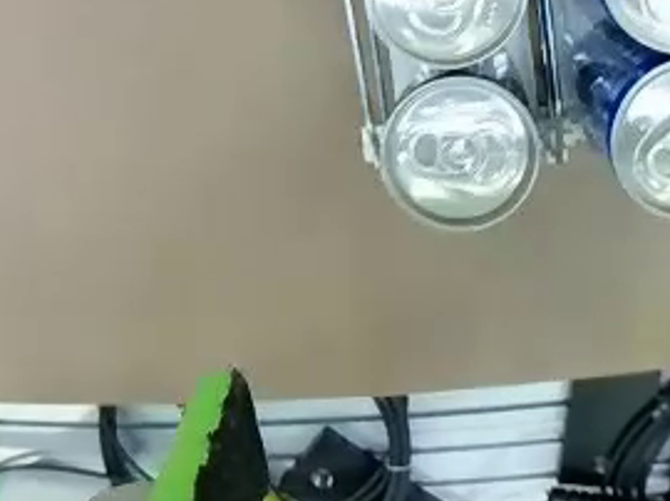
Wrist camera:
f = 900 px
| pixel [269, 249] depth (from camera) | 45.0 centimeters |
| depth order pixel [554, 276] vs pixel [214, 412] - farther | pixel [554, 276] |
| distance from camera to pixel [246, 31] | 41.4 centimeters |
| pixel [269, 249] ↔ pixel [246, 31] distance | 10.9 centimeters |
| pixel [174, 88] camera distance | 42.9 centimeters |
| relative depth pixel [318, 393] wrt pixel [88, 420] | -20.3 centimeters |
